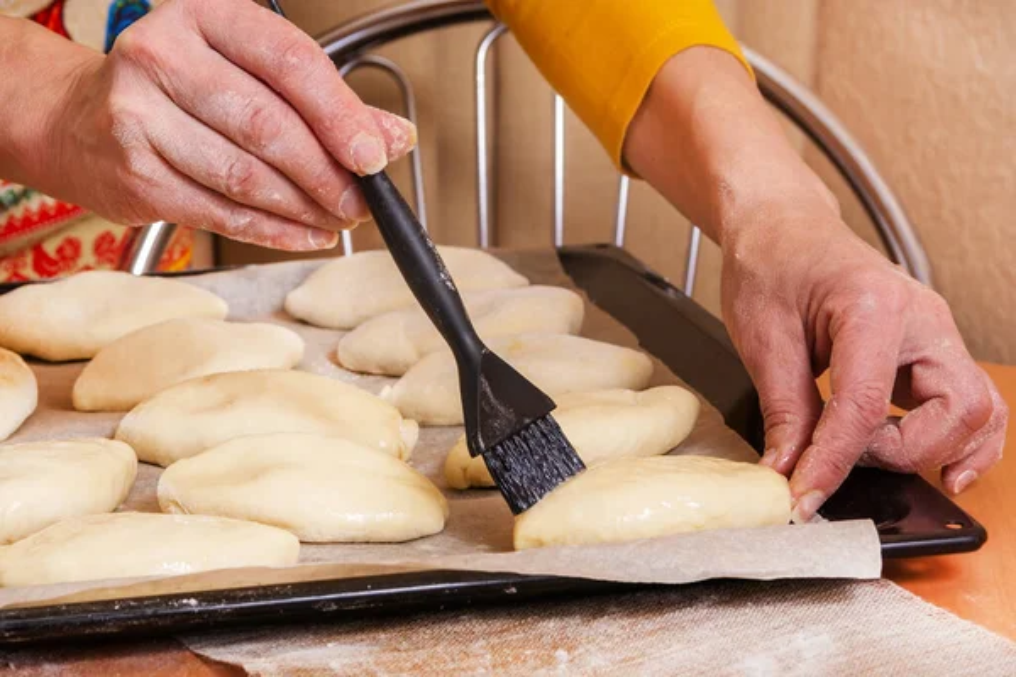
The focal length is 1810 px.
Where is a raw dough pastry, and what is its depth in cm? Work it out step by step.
Position in the image: (261, 413)
Opposite edges: (122, 420), (414, 423)
Size in the image = sqrt((414 - 122)^2 + (423 - 420)^2) = 292 px
Actual size: about 12.0 cm
Distance = focal length * actual size / size in the image = 1810 * 12.0 / 292 = 74.4 cm
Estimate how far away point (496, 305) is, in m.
0.899
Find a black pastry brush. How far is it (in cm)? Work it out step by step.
Position in the image: (481, 371)
Opposite edges: (373, 175), (546, 493)
Size in the image = sqrt((546 - 373)^2 + (493 - 175)^2) = 362 px
Actual size: about 12.9 cm
Distance = focal length * actual size / size in the image = 1810 * 12.9 / 362 = 64.5 cm
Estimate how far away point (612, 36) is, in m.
0.866
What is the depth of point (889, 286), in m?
0.677
